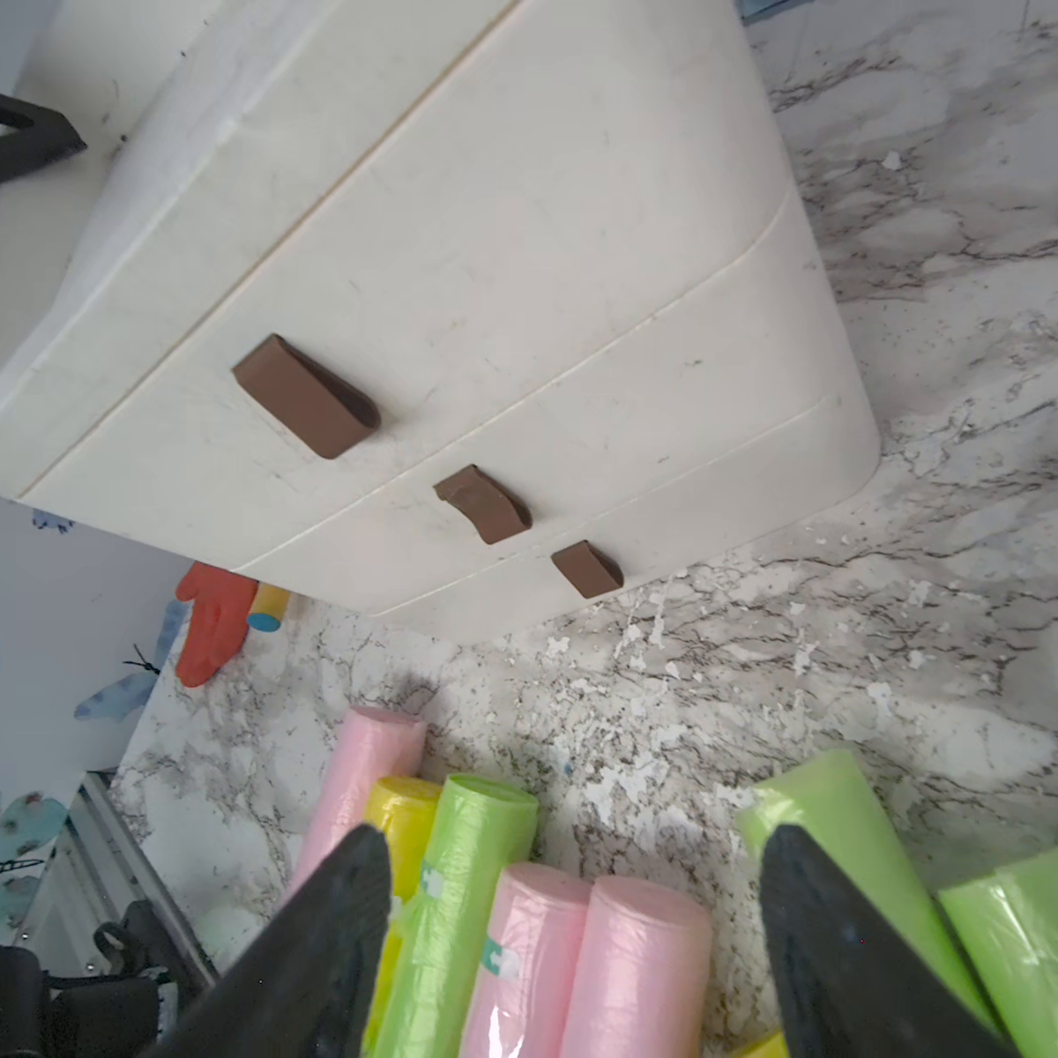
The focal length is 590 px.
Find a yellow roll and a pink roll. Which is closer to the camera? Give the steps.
Yellow roll: at (403, 799), depth ~ 30.5 cm
Pink roll: at (526, 975), depth ~ 23.9 cm
Comparison: 23.9 < 30.5
Closer: pink roll
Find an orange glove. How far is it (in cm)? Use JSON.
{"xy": [220, 592], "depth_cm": 54.2}
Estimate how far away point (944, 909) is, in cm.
18.6
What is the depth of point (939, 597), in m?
0.240
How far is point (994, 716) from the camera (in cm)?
21.8
